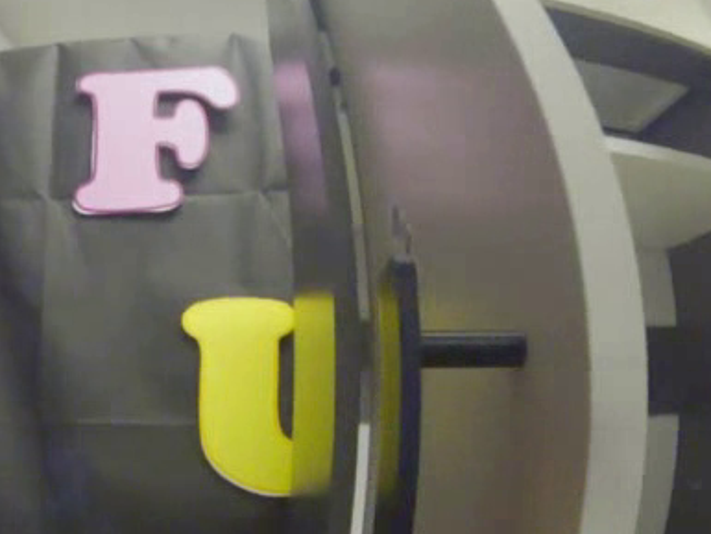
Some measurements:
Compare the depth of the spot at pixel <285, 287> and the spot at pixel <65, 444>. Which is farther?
The spot at pixel <285, 287>.
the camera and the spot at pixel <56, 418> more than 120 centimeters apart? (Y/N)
N.
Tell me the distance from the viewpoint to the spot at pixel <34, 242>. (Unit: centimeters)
86.9 centimeters.
